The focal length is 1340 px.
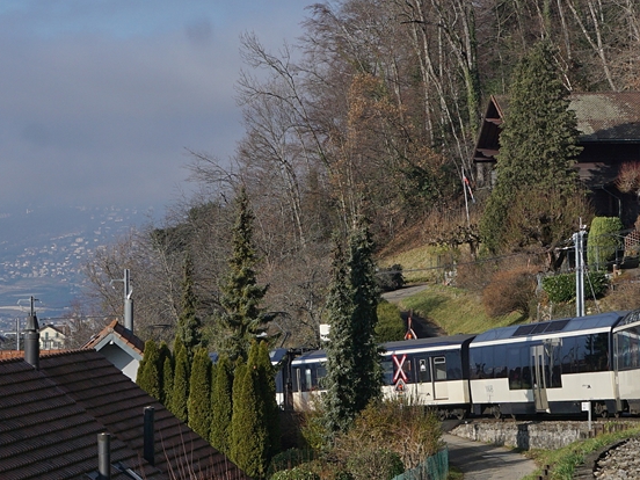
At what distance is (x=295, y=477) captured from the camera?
30.7 metres

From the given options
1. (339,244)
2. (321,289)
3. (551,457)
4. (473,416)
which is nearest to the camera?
(551,457)

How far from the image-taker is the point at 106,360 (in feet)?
109

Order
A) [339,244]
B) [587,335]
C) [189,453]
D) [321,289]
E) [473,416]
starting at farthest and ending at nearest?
[321,289] → [339,244] → [473,416] → [587,335] → [189,453]

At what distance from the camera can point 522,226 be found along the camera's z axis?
66681 mm

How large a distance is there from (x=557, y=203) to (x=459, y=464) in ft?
91.3

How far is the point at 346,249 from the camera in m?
49.1

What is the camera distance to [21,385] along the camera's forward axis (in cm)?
2726

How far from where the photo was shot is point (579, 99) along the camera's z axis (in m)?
72.3

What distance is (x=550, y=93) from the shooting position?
68604mm

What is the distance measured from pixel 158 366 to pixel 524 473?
12806 mm

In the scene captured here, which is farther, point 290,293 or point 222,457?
point 290,293

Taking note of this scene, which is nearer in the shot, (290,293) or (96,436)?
(96,436)

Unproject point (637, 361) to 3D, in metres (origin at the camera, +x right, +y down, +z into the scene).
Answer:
(7.81, 2.97, 33.58)

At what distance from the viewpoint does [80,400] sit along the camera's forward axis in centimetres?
2977

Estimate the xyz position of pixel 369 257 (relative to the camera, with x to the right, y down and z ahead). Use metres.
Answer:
(1.75, 0.63, 48.34)

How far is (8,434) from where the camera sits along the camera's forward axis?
2468 centimetres

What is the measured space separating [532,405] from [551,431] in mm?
3103

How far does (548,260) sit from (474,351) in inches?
708

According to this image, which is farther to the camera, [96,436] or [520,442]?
[520,442]

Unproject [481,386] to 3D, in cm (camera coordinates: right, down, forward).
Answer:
(561, 508, 4728)

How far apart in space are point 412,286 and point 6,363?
48358mm

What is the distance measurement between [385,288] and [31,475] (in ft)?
166
